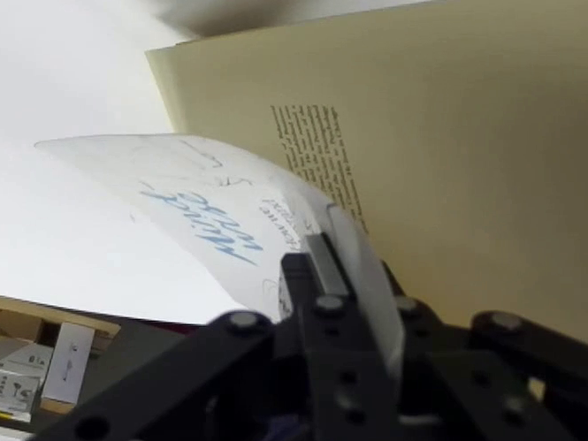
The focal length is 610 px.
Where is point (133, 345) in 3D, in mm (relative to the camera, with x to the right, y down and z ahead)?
(-513, 403, 1898)

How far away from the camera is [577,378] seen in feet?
0.36

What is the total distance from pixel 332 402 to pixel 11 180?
0.42m

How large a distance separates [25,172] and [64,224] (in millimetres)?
77

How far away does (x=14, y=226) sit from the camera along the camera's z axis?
50.4 centimetres

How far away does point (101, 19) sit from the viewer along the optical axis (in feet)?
0.98

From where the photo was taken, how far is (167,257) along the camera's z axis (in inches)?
21.14

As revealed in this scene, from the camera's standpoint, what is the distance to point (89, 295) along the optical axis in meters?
0.64

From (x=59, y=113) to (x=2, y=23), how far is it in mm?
74

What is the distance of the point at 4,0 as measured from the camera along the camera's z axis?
0.29 metres

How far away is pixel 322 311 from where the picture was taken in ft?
0.41

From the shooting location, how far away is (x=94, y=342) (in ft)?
5.86

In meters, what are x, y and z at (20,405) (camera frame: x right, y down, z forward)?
(-0.780, 0.530, 1.656)

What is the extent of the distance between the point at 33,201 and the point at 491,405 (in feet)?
1.45

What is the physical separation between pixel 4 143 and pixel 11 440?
1.65 meters

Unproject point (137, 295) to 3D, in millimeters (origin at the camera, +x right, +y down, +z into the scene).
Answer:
(-165, 80, 625)

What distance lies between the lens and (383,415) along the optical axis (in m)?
0.09

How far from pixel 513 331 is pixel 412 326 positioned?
18 millimetres
